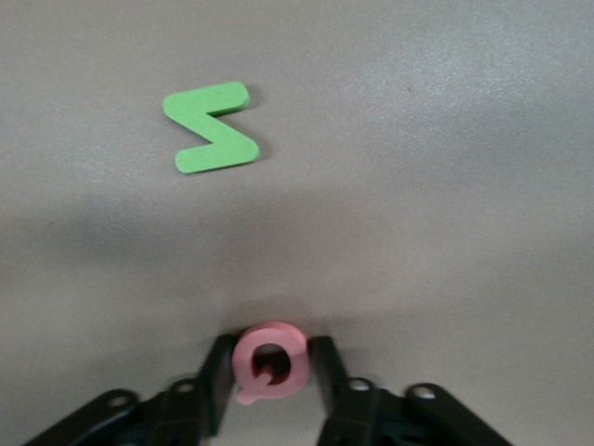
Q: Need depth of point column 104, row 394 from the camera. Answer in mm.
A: 107 millimetres or so.
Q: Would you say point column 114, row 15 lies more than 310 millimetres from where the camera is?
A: nope
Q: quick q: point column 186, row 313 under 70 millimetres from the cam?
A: nope
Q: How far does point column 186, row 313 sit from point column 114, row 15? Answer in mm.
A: Straight line: 122 millimetres.
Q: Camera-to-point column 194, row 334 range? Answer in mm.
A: Looks like 157 millimetres.
